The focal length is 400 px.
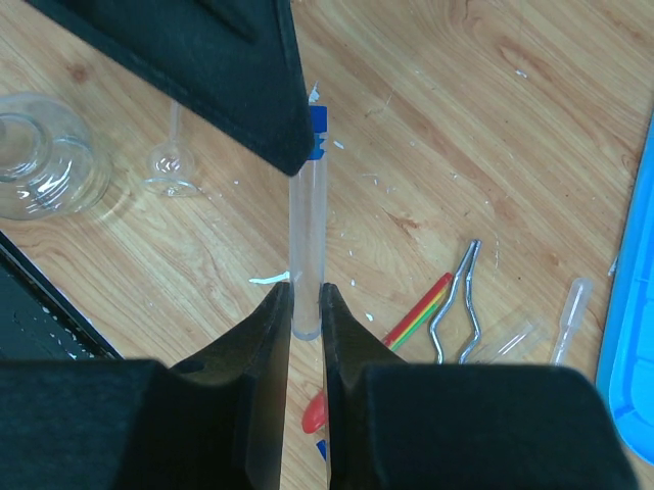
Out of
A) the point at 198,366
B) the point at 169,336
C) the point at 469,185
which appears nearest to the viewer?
the point at 198,366

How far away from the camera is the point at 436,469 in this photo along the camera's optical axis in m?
0.029

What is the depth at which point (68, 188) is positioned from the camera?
237 millimetres

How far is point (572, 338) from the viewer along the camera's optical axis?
0.917ft

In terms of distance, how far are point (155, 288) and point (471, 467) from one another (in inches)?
10.87

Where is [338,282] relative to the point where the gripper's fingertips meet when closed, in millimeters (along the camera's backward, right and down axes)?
(-129, 17, 8)

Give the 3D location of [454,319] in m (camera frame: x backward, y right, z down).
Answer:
(-0.278, 0.091, 0.054)

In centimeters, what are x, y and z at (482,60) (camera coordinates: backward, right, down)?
(-30.2, 12.2, -13.9)

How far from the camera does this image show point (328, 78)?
29.5 cm

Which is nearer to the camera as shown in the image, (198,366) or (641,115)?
(198,366)

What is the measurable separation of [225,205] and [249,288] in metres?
0.061

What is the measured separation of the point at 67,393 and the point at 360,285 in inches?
9.92

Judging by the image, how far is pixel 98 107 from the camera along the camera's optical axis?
28.6 centimetres

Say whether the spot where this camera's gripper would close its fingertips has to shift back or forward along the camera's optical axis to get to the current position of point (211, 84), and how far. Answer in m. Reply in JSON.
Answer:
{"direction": "back", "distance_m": 0.050}

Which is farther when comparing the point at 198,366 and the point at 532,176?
the point at 532,176

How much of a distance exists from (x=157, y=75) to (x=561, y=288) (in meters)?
0.293

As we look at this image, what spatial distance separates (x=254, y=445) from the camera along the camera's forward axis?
67 millimetres

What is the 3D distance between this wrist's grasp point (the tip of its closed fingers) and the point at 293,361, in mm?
137

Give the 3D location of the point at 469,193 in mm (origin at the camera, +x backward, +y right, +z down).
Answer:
(-289, 106, -36)

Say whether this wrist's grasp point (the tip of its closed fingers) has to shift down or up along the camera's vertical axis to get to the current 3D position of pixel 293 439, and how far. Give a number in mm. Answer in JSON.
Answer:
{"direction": "down", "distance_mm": 113}

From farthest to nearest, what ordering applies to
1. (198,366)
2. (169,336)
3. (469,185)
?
(469,185) > (169,336) > (198,366)

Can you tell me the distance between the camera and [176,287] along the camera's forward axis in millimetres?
274

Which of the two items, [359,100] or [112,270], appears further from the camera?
[359,100]

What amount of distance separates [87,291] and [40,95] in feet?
0.423

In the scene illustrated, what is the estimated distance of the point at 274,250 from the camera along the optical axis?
0.279 metres

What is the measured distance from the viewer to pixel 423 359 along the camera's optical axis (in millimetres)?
274

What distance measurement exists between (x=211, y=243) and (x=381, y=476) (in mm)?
262
